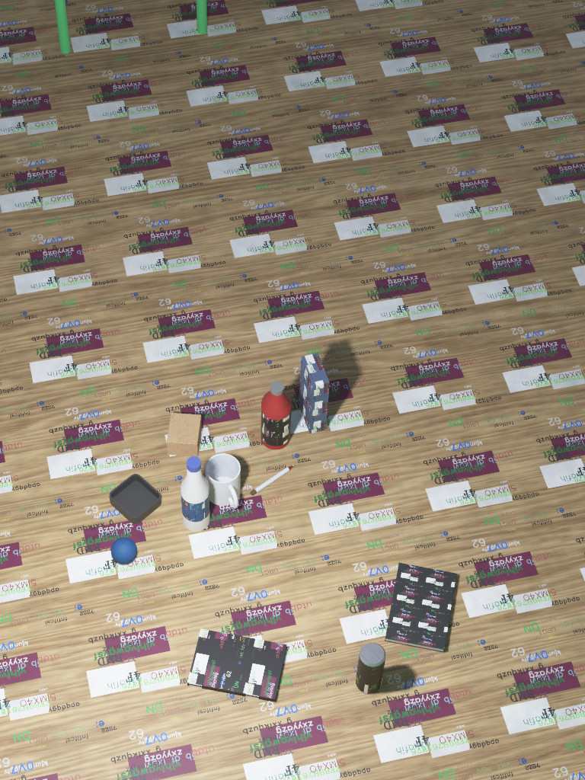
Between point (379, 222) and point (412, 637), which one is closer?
point (412, 637)

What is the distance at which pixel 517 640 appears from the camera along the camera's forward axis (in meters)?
3.334

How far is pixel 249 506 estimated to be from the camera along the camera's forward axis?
3507 millimetres

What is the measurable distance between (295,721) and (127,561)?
501 mm

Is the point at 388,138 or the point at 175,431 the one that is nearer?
the point at 175,431

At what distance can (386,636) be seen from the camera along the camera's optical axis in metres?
3.316

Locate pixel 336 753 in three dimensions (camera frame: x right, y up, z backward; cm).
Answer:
(8.8, -72.7, -317.7)

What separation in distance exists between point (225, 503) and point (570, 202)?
4.123 feet

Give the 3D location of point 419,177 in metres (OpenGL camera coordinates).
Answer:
(0.327, 0.547, -4.094)

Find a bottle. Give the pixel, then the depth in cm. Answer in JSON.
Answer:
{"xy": [276, 417], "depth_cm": 349.1}

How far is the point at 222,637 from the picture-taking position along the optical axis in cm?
330.4

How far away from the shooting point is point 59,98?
4225mm

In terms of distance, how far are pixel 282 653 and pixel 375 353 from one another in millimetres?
822

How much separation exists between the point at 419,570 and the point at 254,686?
443 millimetres

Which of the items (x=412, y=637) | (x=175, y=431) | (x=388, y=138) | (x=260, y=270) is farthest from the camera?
(x=388, y=138)

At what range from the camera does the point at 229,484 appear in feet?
11.282

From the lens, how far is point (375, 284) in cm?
388.4

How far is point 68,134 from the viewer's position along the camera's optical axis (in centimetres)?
414.9

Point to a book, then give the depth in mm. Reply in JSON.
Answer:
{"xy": [237, 665], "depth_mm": 3269}
